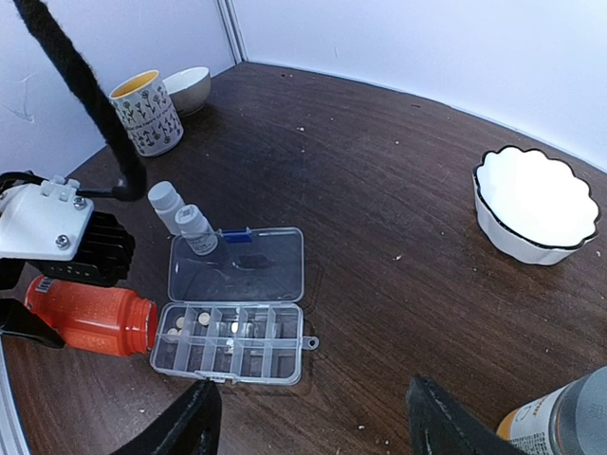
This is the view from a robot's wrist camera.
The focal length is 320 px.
Measured from the gripper fingertips, where does the orange bottle sit? Use centimeters and the camera axes x forward, y right, z down, and give x, y, z. -> (9.5, -13.9, 1.3)
